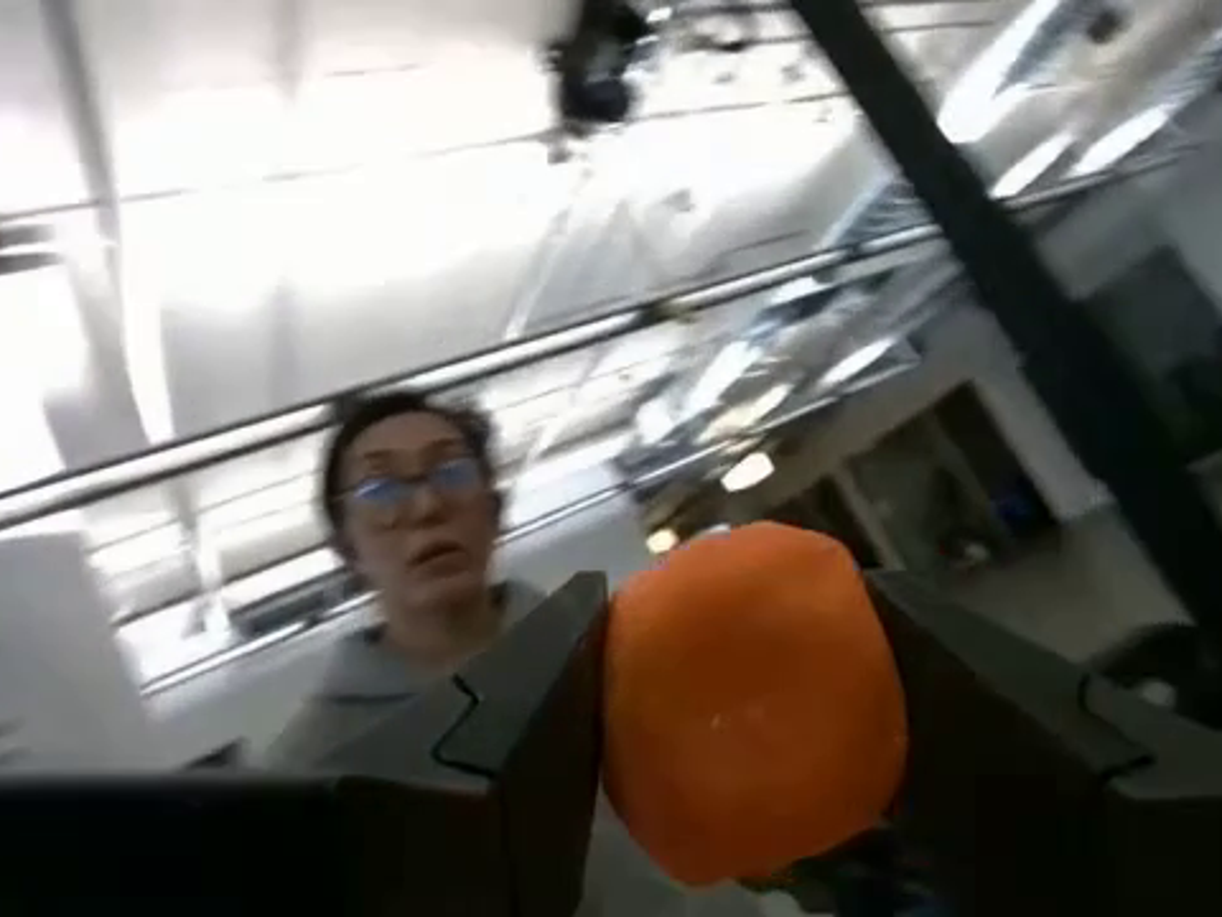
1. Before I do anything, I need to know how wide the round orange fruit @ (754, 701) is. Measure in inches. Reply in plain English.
The round orange fruit @ (754, 701) is roughly 1.3 inches across.
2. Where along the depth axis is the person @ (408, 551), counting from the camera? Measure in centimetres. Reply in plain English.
The range from the camera to the person @ (408, 551) is 65.5 centimetres.
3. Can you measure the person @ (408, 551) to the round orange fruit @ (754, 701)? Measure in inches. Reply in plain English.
The Euclidean distance from the person @ (408, 551) to the round orange fruit @ (754, 701) measures 23.8 inches.
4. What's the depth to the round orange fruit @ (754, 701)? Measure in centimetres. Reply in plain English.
The distance between the lens and the round orange fruit @ (754, 701) is 8.9 centimetres.
